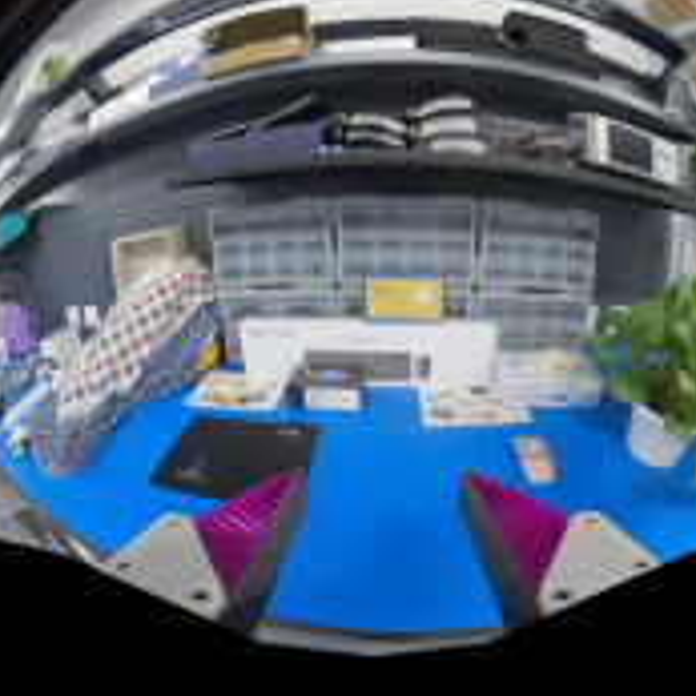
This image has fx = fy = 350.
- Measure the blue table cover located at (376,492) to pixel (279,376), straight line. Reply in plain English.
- The real-world distance between the blue table cover located at (376,492) and pixel (279,376) is approximately 0.384 m.
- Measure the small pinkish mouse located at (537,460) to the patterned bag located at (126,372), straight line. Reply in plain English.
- The real-world distance between the small pinkish mouse located at (537,460) and the patterned bag located at (126,372) is approximately 0.808 m.
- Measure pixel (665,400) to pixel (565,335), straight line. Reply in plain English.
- The real-world distance between pixel (665,400) and pixel (565,335) is approximately 0.330 m.
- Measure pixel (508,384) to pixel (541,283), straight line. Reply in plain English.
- The real-world distance between pixel (508,384) and pixel (541,283) is approximately 0.241 m.
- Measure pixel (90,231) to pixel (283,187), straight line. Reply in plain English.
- The real-world distance between pixel (90,231) and pixel (283,187) is approximately 0.792 m.
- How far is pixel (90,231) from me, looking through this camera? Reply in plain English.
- Pixel (90,231) is at a depth of 0.959 m.
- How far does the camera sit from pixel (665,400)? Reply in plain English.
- Along the camera's viewing axis, pixel (665,400) is 0.396 m out.
